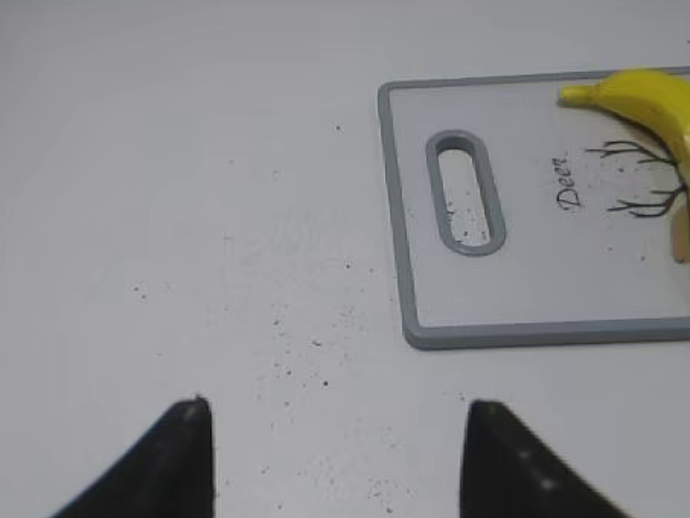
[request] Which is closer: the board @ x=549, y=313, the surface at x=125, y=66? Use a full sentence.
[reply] Between the board @ x=549, y=313 and the surface at x=125, y=66, the one closer to the camera is the board @ x=549, y=313.
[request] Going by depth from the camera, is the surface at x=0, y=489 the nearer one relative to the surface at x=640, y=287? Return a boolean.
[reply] True
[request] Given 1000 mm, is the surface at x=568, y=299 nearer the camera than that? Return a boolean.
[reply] True
